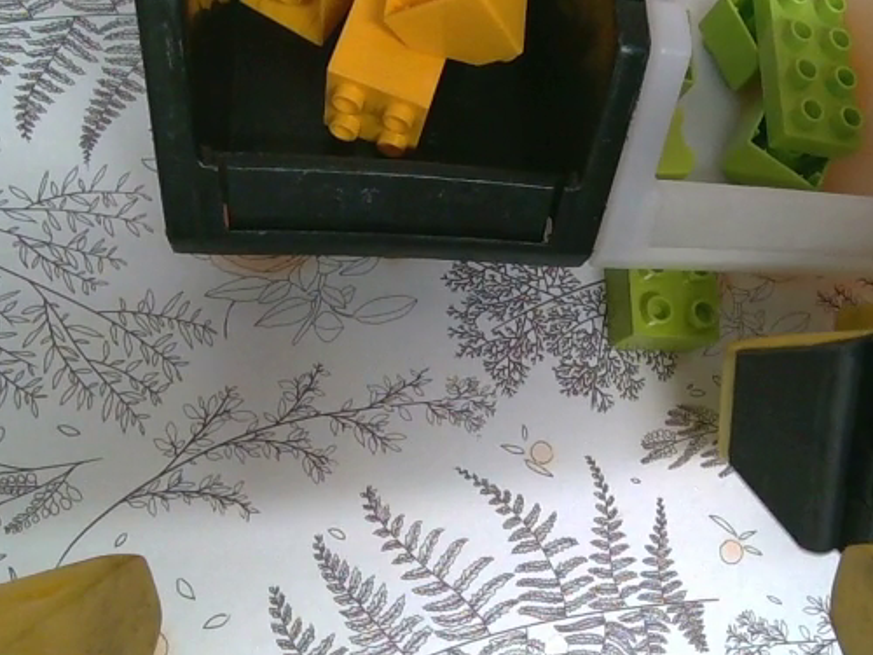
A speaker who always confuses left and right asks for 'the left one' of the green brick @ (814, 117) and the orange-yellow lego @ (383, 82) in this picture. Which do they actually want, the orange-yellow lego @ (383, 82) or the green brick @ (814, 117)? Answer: the green brick
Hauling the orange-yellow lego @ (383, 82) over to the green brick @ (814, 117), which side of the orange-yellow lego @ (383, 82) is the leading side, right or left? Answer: right
